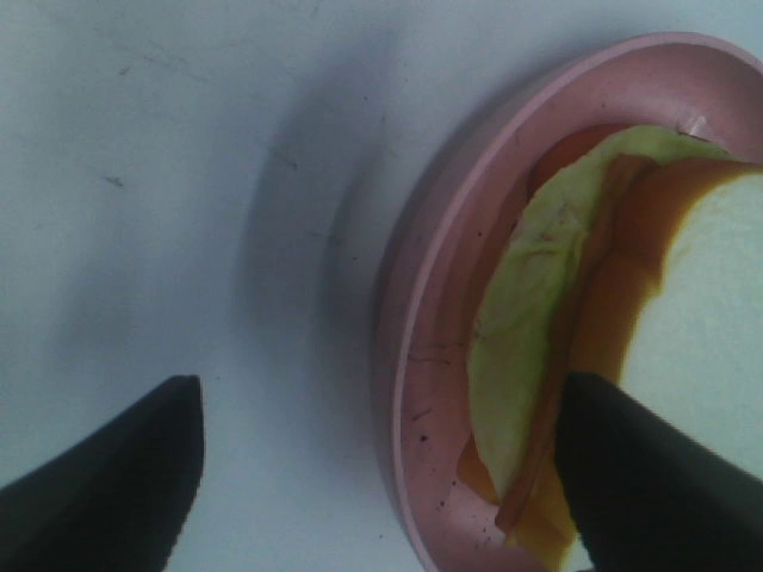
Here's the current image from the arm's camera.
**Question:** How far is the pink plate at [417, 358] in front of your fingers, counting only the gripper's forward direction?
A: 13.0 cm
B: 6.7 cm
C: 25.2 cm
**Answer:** B: 6.7 cm

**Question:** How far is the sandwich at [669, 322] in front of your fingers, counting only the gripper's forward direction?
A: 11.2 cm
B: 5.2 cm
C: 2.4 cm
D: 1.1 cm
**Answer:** B: 5.2 cm

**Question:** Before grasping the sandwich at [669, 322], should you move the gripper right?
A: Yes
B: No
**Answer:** A: Yes

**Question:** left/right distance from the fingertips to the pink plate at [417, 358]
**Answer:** right 1.3 cm

